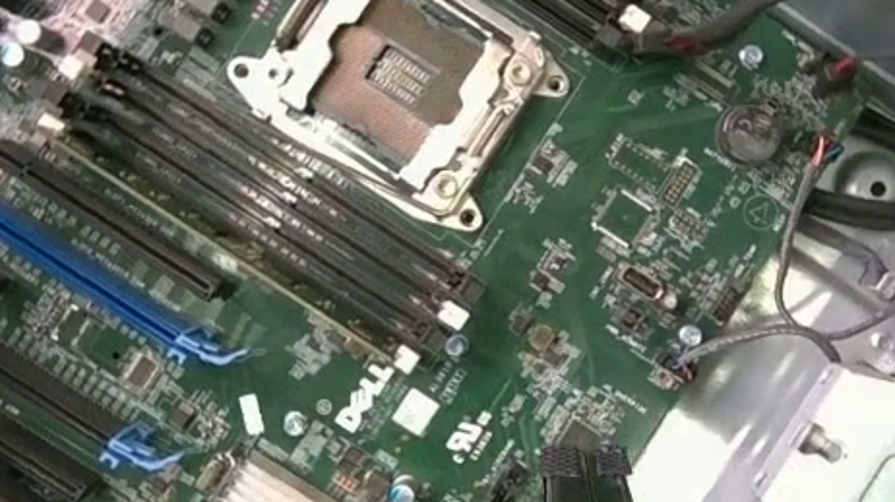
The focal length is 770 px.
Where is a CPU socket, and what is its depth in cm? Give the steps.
Position in the image: (392, 74)
Opposite edges: (291, 8), (500, 142)
Apparent size = √((500 - 291)² + (142 - 8)²) = 248 px
True size ≈ 8.5 cm
Depth = focal length × true size / apparent size = 770 × 8.5 / 248 = 26.4 cm
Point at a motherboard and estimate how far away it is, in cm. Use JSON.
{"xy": [328, 221], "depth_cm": 26.1}
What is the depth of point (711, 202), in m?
0.271
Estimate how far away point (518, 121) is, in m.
0.268
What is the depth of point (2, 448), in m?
0.253
